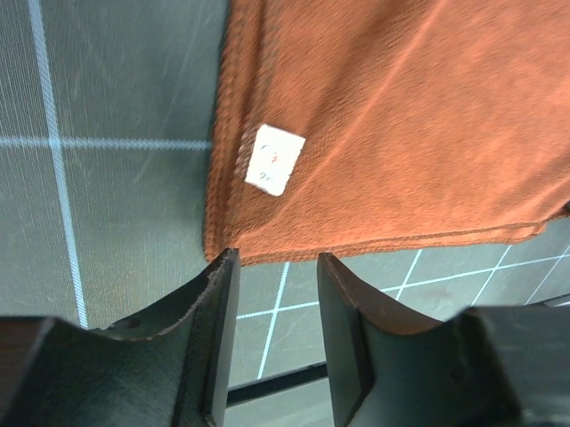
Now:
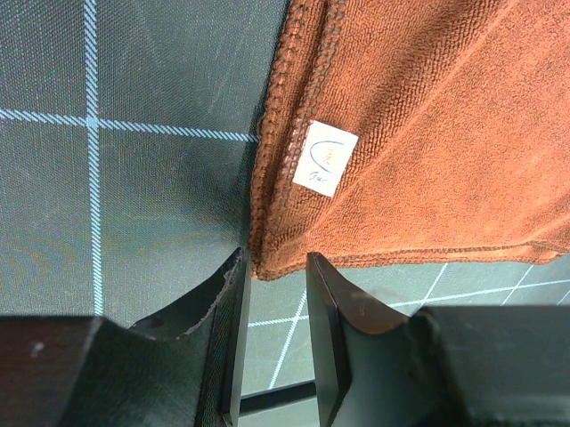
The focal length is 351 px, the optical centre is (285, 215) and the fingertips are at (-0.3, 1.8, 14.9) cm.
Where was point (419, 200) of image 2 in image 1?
[381, 192]
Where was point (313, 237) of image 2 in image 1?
[276, 231]
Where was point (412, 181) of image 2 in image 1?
[372, 174]
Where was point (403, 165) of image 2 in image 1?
[359, 160]
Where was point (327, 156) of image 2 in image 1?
[274, 157]
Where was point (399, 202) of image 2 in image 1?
[361, 195]
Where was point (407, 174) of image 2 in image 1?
[365, 168]
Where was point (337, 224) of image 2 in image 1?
[300, 219]
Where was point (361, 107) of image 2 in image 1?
[307, 109]
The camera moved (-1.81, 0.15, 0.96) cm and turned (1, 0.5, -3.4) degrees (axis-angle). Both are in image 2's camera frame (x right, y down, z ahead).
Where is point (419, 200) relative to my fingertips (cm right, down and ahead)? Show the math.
In image 1: (381, 192)
Lens distortion: small
With the camera's turn undone = (381, 192) rotated by (-1, -0.5, 3.4) degrees = (379, 204)
Shift in x = 379 - 419 = -40 px
Pixels from centre = 379 - 285 = 94 px
Depth = (focal length * move right - pixels from centre * move ahead) / shift = (351 * (-1.81) - 94 * 0.96) / (-40) = (-635.31 - 90.24) / (-40) = -725.55 / (-40) = 18.1 cm
Right of the camera = (x - centre x) * depth / focal length = (419 - 285) * 18.1 / 351 = 6.9 cm
Down from the camera = (y - centre y) * depth / focal length = (200 - 215) * 18.1 / 351 = -0.8 cm
Offset = (right, down, depth) - fingertips = (6.9, -0.8, 18.1) - (-0.3, 1.8, 14.9) = (7.2, -2.6, 3.2) cm
Between the fingers? no
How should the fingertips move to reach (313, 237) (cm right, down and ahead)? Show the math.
In image 1: (276, 231)
Lens distortion: small
With the camera's turn undone = (276, 231) rotated by (-1, -0.5, 3.4) degrees = (272, 236)
Shift in x = 272 - 313 = -41 px
Pixels from centre = 272 - 285 = -13 px
Depth = (focal length * move right - pixels from centre * move ahead) / shift = (351 * (-1.81) - (-13) * 0.96) / (-41) = (-635.31 - (-12.48)) / (-41) = -622.83 / (-41) = 15.2 cm
Right of the camera = (x - centre x) * depth / focal length = (313 - 285) * 15.2 / 351 = 1.2 cm
Down from the camera = (y - centre y) * depth / focal length = (237 - 215) * 15.2 / 351 = 1.0 cm
Offset = (right, down, depth) - fingertips = (1.2, 1.0, 15.2) - (-0.3, 1.8, 14.9) = (1.5, -0.8, 0.3) cm
Between the fingers? maybe
